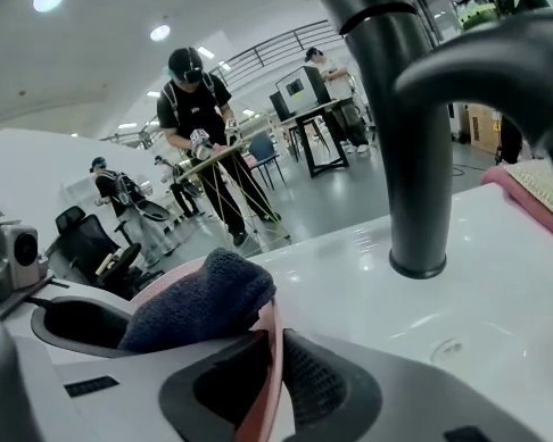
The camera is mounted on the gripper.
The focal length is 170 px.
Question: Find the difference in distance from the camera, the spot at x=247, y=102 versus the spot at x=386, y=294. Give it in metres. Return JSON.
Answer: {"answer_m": 4.53}

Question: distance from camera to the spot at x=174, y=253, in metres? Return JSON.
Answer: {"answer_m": 2.13}

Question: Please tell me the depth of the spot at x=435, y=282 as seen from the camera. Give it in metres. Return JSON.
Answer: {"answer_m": 0.09}

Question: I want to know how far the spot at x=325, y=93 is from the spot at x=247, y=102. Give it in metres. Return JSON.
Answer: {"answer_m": 3.72}

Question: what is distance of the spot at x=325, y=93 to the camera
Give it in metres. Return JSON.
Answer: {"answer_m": 1.81}

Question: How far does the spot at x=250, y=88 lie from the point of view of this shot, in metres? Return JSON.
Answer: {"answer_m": 4.47}

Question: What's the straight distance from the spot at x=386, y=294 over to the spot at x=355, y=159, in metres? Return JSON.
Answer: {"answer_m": 2.46}

